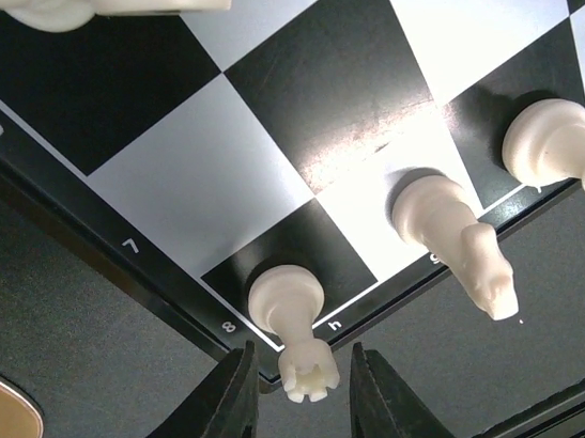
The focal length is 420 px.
quick check: point (153, 261) or point (186, 410) closer to cam? Answer in a sentence.
Answer: Checking point (153, 261) against point (186, 410), the one with less depth is point (186, 410).
From the camera's point of view, which is nearer: point (331, 67) or point (412, 358)? Answer in a sentence.
Answer: Looking at point (331, 67) and point (412, 358), the camera sits closer to point (331, 67).
So how far away from us is point (112, 17) in this picture? Answer in a sentence.
Answer: Measured from the camera, point (112, 17) is 2.6 inches away.
Depth estimate for point (508, 192), please. Answer in a sentence.
Answer: The distance between the lens and point (508, 192) is 4.0 inches.
For this image, determine the depth of point (575, 257). Answer in a sentence.
Answer: In this image, the depth of point (575, 257) is roughly 5.7 inches.
